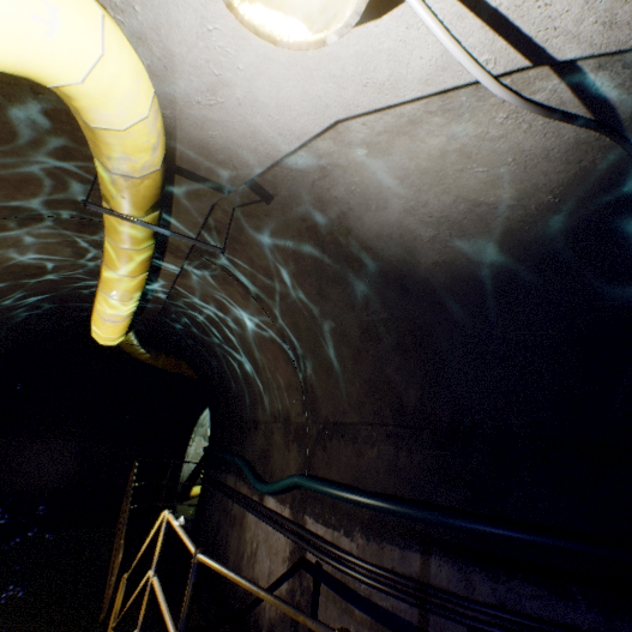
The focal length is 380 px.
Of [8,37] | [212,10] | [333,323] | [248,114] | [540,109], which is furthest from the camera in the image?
[333,323]

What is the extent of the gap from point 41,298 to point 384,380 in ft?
17.9

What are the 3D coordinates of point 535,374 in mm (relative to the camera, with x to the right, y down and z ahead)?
(1540, 412, 2630)

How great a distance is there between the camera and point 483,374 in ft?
9.12

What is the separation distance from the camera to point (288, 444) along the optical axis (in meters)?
4.93

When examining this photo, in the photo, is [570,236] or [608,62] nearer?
[608,62]

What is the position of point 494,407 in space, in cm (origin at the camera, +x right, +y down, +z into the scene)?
(131, 66, 275)

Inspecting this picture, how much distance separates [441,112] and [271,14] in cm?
120

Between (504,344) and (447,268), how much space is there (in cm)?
68

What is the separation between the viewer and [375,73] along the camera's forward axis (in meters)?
1.87

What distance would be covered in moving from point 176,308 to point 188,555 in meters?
4.86

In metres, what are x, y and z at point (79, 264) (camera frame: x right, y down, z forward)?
(-3.02, -0.66, 5.05)

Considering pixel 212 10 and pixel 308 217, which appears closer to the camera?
pixel 212 10

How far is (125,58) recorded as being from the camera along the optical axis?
1724mm

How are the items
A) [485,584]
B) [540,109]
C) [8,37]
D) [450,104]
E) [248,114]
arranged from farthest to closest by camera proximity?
1. [485,584]
2. [248,114]
3. [450,104]
4. [540,109]
5. [8,37]

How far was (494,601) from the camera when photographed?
251cm

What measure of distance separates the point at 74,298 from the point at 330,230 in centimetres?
521

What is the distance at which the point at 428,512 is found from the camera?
2807 millimetres

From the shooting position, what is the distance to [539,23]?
1538 millimetres

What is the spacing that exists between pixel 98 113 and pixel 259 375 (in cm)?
425

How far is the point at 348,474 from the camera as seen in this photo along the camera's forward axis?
3.64 meters

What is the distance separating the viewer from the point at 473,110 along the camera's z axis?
2043 mm

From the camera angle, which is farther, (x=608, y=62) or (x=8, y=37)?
(x=608, y=62)
